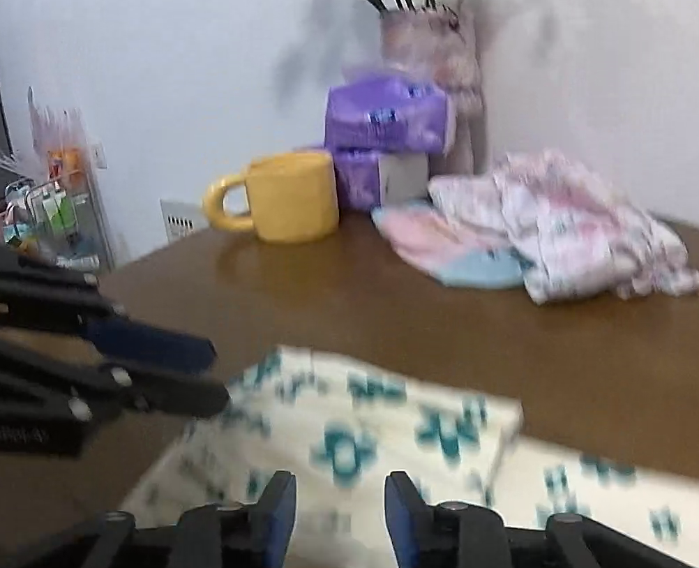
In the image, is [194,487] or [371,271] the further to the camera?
[371,271]

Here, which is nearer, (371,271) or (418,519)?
(418,519)

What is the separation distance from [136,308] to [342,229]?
9.22 inches

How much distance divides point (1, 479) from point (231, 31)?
0.964m

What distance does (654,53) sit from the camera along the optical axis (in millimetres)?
516

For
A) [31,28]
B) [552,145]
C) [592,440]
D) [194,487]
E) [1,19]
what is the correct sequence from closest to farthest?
[194,487]
[592,440]
[552,145]
[31,28]
[1,19]

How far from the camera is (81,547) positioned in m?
0.072

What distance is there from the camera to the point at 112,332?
203 millimetres

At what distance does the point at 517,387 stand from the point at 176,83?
3.732 feet

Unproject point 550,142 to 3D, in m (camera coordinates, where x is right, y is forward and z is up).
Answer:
(0.272, 0.661, 0.201)

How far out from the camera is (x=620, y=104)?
1.885 ft

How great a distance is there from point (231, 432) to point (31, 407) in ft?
0.350

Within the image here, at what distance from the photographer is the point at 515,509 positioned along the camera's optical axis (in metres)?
0.201

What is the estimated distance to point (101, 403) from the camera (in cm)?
16.2

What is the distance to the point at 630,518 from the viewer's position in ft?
0.614

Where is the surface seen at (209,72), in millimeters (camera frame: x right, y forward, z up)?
(-303, 1065, 476)

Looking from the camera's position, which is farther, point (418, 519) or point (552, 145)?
point (552, 145)

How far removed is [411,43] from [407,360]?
17.38 inches

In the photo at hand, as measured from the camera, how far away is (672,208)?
0.577 metres

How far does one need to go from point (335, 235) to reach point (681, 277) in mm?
344

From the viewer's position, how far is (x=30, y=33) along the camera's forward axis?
1.659 m

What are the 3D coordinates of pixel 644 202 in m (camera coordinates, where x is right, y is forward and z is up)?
(0.384, 0.600, 0.118)

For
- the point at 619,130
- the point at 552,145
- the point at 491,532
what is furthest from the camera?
the point at 552,145
